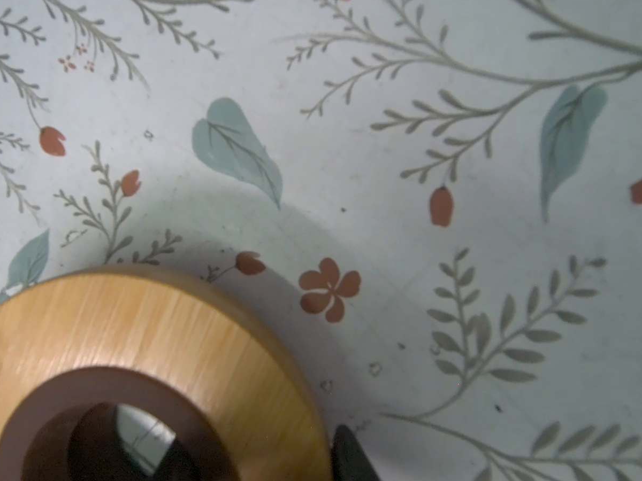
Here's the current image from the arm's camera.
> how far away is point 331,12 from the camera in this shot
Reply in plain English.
Judging by eye, point 331,12 is 9.9 centimetres from the camera.
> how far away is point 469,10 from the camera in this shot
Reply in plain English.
Judging by eye, point 469,10 is 10.0 centimetres from the camera.
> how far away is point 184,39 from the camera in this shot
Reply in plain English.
Judging by eye, point 184,39 is 9.9 centimetres from the camera.
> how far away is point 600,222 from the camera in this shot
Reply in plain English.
Judging by eye, point 600,222 is 10.4 centimetres from the camera.
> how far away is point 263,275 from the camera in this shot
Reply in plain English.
Judging by eye, point 263,275 is 10.2 centimetres from the camera.
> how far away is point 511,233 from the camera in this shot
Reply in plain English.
Judging by eye, point 511,233 is 10.4 centimetres from the camera.
